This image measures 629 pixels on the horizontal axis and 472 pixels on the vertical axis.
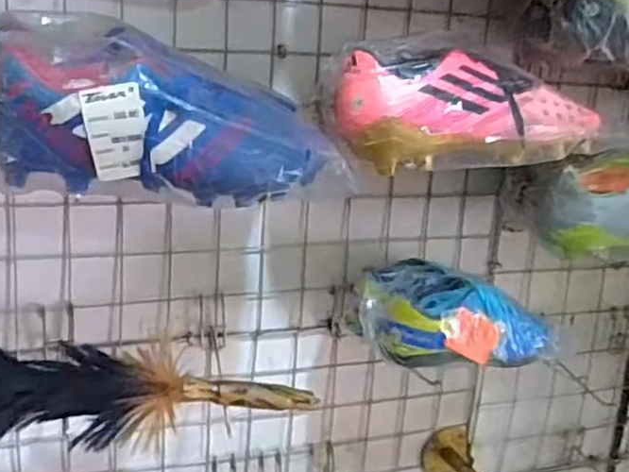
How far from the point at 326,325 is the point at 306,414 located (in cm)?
11.4

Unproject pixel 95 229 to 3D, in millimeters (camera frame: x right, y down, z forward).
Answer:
(-218, -7, 661)

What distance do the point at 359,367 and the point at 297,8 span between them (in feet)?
1.383

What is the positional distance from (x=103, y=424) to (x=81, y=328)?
149 millimetres

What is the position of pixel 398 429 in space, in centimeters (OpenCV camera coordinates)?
(10.3, 23.9, 87.3)

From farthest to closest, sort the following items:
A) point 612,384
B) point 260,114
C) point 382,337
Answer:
point 612,384 > point 382,337 > point 260,114

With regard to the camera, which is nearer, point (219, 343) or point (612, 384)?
point (219, 343)

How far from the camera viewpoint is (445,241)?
2.651 feet

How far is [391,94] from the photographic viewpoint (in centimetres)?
55.8

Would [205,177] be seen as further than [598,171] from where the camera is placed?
No

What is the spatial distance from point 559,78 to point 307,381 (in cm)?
46.0

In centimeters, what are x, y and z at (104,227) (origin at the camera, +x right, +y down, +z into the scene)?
(-21.0, -0.9, 66.3)

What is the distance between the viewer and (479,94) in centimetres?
57.4

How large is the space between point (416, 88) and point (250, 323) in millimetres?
330

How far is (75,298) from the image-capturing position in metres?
0.676

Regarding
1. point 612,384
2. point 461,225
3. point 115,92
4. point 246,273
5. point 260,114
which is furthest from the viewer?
point 612,384

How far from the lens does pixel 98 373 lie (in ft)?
1.868

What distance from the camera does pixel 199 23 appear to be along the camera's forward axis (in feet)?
2.064

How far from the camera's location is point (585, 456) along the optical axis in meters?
0.997

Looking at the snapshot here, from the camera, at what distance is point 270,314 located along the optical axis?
757mm

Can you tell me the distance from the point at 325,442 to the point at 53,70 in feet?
1.835

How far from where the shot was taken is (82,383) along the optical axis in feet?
1.837

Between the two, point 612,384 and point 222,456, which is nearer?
point 222,456
